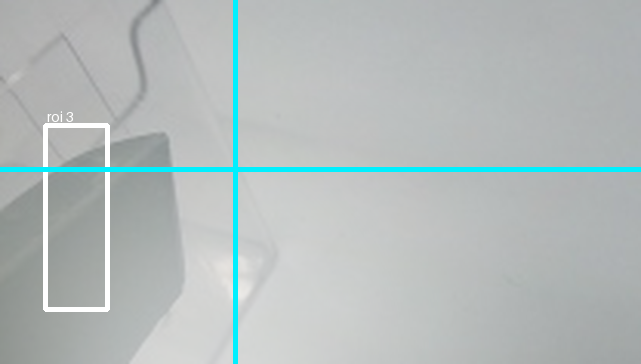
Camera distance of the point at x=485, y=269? It's 20.1 centimetres away.
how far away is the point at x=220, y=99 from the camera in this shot It's roughly 27.6 centimetres from the lens.
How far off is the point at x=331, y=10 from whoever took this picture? Approximately 29.9 centimetres.
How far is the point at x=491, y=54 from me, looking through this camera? 25.9 centimetres from the camera.
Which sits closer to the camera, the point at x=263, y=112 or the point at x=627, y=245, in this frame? The point at x=627, y=245 is nearer.
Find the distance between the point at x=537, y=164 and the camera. Maybe 22.0 centimetres.
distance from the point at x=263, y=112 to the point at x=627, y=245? It comes to 14.3 centimetres.
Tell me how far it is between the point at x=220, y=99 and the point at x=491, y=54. Straight line: 11.0 centimetres.
